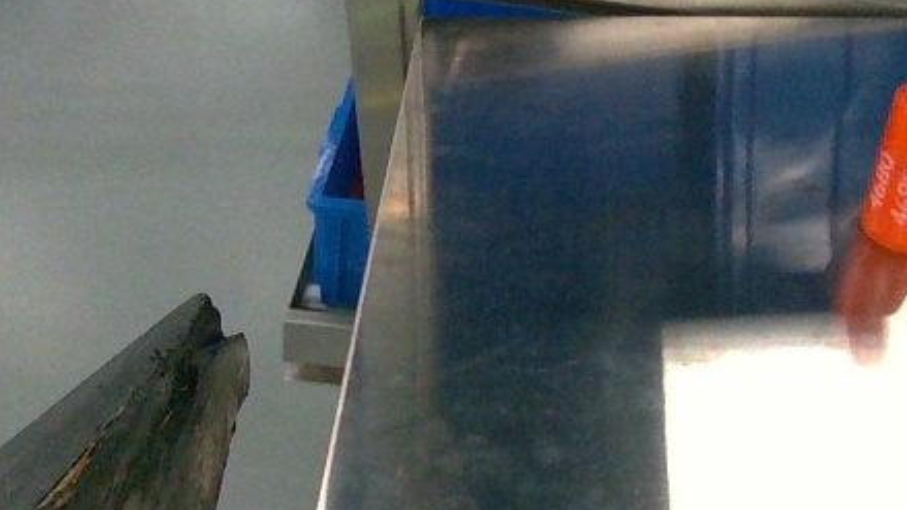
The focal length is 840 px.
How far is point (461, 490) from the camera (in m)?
0.320
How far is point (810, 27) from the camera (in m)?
0.725
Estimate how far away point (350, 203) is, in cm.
96.8
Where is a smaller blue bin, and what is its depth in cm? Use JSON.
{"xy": [335, 201], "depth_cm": 96.7}
